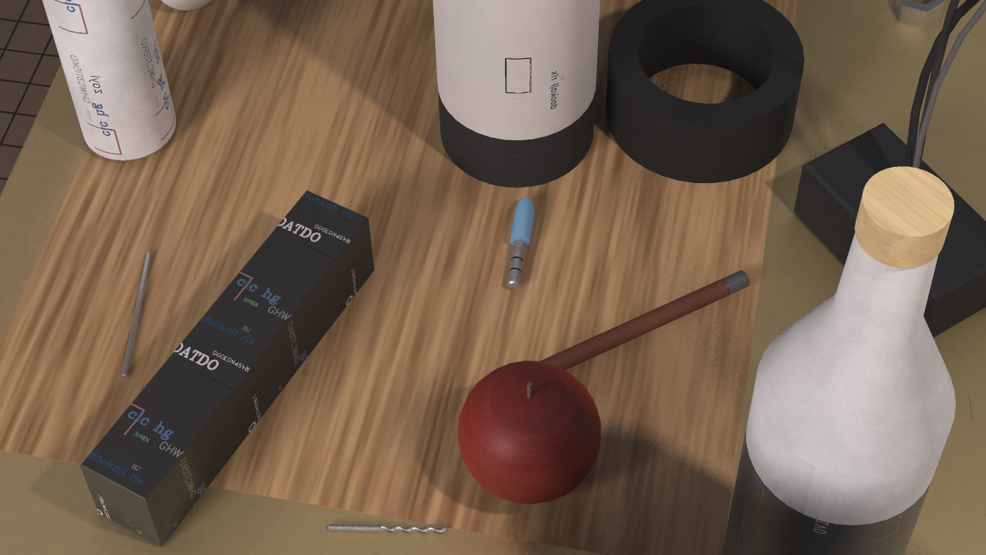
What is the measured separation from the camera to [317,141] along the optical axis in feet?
3.266

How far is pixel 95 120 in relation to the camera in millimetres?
958

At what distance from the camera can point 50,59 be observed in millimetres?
2002

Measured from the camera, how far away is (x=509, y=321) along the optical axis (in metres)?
0.918

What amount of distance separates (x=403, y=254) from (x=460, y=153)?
0.226 ft

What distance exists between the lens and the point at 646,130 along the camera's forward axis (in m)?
0.956

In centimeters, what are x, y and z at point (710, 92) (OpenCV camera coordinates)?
(12.7, -10.8, 101.4)

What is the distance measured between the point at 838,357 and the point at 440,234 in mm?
366

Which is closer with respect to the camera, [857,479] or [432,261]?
[857,479]

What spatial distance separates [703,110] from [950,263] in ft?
0.511

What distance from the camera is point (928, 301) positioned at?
0.878 metres

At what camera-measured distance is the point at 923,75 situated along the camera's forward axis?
0.867m

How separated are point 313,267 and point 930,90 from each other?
0.318 meters

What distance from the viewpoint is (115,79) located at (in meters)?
0.931

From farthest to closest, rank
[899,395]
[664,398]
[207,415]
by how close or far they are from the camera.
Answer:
[664,398], [207,415], [899,395]

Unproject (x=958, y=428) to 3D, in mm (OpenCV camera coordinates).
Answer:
(234, 76, 875)

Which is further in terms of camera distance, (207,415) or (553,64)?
(553,64)

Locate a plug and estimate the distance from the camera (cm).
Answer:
(520, 238), 94.0 cm
